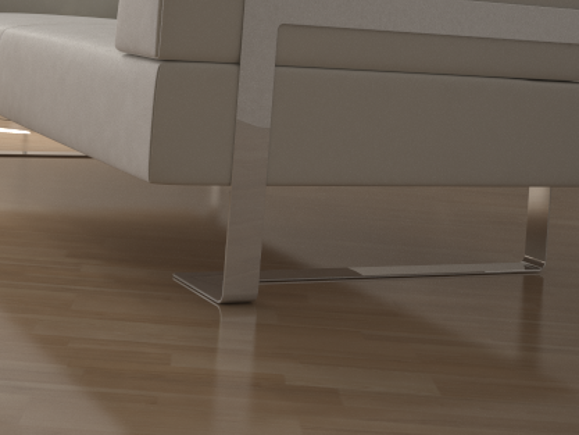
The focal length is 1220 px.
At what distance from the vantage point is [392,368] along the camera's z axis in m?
1.71

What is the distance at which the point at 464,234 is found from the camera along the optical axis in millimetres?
2770

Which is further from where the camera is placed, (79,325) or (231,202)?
(231,202)

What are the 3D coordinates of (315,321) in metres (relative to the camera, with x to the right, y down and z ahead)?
(0.04, 0.15, 1.91)

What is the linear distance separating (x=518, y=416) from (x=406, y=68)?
2.22 ft

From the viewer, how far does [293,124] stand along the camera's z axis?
1954 mm

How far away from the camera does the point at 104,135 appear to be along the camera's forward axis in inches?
78.8

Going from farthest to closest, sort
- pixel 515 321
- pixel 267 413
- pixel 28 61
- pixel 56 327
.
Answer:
pixel 28 61
pixel 515 321
pixel 56 327
pixel 267 413

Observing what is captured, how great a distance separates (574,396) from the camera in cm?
167

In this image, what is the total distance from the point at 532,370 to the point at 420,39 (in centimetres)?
58

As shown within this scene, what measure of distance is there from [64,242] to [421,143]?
0.70 metres

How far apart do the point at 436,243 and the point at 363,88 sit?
70cm

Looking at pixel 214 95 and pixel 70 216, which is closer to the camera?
pixel 214 95

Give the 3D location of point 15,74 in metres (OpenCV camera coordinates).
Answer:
(-0.56, -0.29, 2.45)

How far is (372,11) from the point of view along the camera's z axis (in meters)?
1.98

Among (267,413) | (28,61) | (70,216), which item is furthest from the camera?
(70,216)

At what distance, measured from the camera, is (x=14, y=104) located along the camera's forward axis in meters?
2.46

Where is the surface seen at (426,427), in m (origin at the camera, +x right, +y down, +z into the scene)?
(0.16, 0.23, 1.49)

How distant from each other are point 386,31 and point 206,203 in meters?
0.97

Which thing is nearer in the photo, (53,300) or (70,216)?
(53,300)

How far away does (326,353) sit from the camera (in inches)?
69.0

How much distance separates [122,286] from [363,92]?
0.50m

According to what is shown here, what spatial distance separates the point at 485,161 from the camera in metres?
2.15
